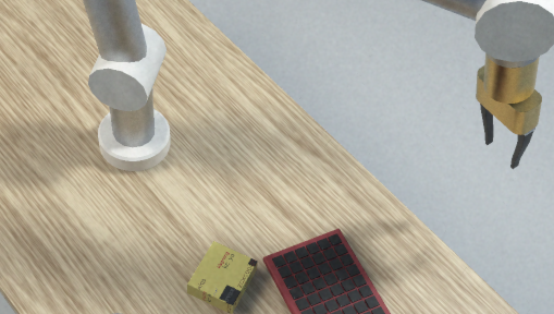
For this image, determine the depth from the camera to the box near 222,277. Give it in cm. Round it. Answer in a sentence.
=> The box near 222,277 has a depth from the camera of 116 cm.
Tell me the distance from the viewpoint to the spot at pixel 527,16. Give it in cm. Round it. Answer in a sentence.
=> The camera is separated from the spot at pixel 527,16 by 87 cm.
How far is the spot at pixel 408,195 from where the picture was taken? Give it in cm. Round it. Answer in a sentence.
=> The camera sees the spot at pixel 408,195 at a depth of 233 cm.
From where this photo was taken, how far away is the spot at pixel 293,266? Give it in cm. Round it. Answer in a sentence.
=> The photo places the spot at pixel 293,266 at a depth of 119 cm.
